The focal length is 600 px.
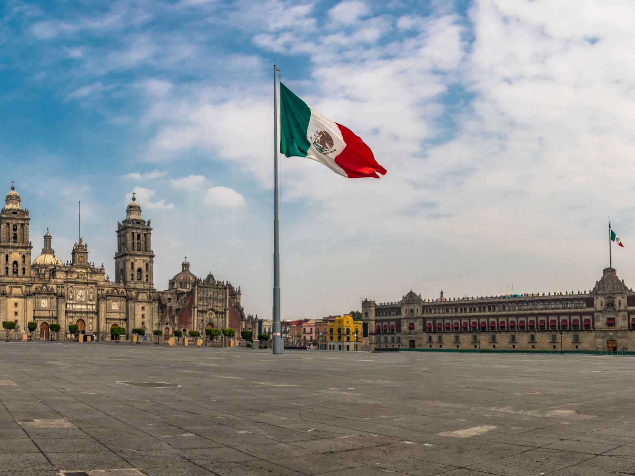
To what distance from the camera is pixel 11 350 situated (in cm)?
3450

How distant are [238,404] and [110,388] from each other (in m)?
3.74

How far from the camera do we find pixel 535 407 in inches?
459

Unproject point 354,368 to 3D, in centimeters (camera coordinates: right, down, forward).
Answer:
(139, 492, 2285)

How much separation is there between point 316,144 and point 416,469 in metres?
20.7

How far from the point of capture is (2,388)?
1265 cm

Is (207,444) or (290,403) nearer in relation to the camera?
(207,444)

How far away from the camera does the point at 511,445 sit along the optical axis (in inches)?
308

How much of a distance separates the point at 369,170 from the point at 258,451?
19.6m

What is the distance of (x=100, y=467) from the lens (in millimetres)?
6226

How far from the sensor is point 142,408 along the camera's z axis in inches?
409

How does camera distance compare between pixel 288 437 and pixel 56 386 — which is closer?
pixel 288 437

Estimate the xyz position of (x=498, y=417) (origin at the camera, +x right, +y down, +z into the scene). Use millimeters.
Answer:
(3073, 3046, 10291)

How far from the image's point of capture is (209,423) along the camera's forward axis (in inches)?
358

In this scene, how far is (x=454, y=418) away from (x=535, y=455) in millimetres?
2919

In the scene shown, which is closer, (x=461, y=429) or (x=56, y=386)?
(x=461, y=429)

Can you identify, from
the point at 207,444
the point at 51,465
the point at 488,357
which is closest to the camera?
the point at 51,465

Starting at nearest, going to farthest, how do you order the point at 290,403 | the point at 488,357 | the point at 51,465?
1. the point at 51,465
2. the point at 290,403
3. the point at 488,357

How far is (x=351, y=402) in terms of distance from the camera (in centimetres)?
1200

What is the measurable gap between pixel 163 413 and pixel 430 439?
4364 millimetres

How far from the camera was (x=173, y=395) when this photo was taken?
12.5m

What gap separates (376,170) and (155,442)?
65.0ft

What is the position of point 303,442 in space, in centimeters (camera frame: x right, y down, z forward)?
(-18, 269, 794)
